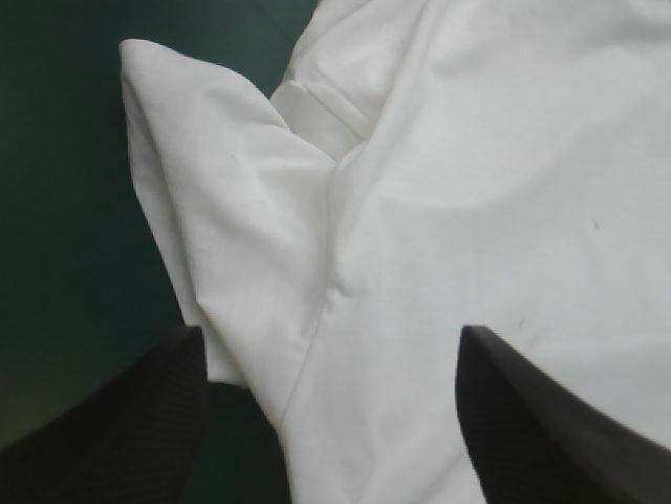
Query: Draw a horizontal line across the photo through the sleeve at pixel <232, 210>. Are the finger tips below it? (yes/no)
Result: yes
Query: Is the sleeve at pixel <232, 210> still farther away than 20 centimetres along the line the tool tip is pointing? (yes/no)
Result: no
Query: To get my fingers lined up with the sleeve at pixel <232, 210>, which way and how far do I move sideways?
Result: 4.5 centimetres to the left
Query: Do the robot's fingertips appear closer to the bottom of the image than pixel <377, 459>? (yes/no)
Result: no
